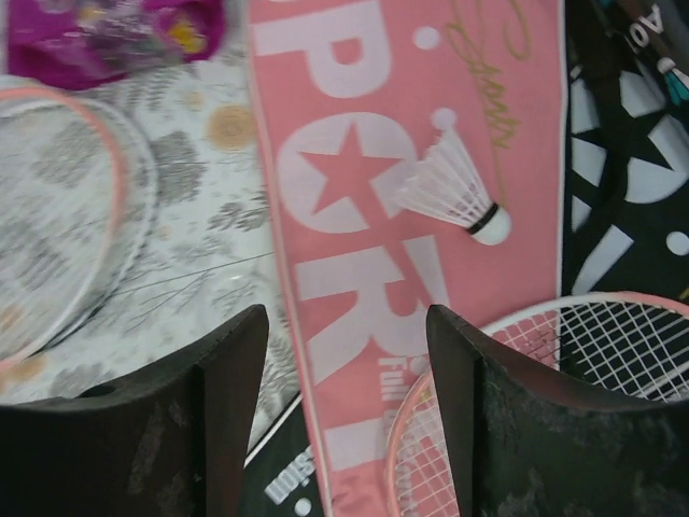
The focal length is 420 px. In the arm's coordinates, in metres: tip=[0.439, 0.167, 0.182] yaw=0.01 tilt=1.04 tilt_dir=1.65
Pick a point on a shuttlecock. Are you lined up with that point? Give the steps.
Shuttlecock: pixel (446, 189)
Going straight down, the gripper lands at: (370, 326)
Offset right in the picture: about 0.050 m
Offset up in the picture: about 0.082 m
Picture right, in the arm's axes = (cos(yaw), sin(yaw)) = (cos(0.01), sin(0.01)) = (1.000, 0.010)
Picture up, in the arm's axes = (-sin(yaw), cos(yaw)) = (-0.010, 1.000)
Move = offset right * picture right + offset up * picture up = 0.050 * (1.000, 0.010) + 0.082 * (-0.010, 1.000) = (0.049, 0.083) m
Goal = tip + move = (0.439, 0.167) + (0.049, 0.083) = (0.488, 0.250) m
Distance to move = sqrt(0.049^2 + 0.083^2) = 0.096 m
Lined up (within 0.02 m)? 0.096 >= 0.02, so no
